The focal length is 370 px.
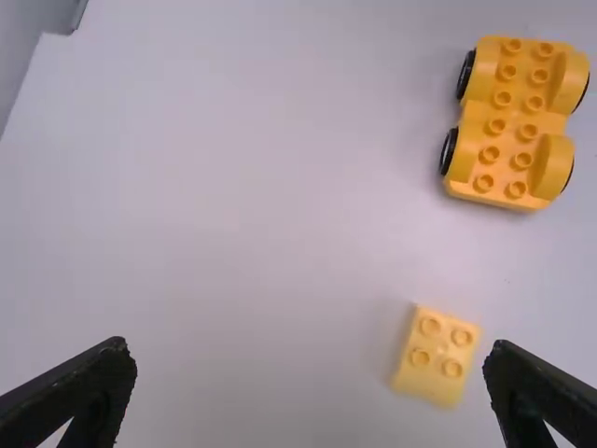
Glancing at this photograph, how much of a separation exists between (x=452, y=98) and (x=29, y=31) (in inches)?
13.09

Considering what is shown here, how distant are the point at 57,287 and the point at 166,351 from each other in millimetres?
92

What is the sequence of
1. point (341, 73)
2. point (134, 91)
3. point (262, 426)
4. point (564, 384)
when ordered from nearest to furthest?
point (564, 384), point (262, 426), point (341, 73), point (134, 91)

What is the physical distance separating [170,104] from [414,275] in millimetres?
200

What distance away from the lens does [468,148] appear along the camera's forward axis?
18.5cm

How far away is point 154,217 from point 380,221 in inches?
5.78

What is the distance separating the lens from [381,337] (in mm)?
205

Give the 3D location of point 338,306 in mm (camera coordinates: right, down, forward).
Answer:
(18, 46, 212)

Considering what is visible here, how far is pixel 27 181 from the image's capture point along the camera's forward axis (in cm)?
26.3

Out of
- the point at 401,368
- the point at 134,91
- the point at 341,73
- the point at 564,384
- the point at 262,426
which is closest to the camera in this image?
the point at 564,384

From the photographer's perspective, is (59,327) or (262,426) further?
(59,327)

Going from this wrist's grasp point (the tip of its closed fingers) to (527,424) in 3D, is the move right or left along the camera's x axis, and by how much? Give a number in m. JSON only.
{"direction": "right", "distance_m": 0.049}

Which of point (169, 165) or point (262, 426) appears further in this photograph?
point (169, 165)

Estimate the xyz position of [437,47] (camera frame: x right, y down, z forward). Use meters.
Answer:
(0.083, -0.114, 0.229)

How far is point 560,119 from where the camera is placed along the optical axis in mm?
191

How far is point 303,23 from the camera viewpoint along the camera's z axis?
0.247 metres

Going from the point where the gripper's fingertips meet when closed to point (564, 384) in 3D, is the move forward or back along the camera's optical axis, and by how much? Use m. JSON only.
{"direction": "back", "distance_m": 0.027}

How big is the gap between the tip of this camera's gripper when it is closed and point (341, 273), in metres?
0.122

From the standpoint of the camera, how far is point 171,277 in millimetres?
232

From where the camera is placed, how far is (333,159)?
22.7 centimetres

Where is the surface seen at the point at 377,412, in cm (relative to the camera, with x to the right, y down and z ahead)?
(3.9, 10.1, 19.9)

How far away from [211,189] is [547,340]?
213 millimetres

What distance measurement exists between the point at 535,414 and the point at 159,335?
0.207 meters

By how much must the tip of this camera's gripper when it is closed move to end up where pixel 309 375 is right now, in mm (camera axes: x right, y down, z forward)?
(1, 50, 113)

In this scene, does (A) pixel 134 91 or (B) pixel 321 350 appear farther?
(A) pixel 134 91

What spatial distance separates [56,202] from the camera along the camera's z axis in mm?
256

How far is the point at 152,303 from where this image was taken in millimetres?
231
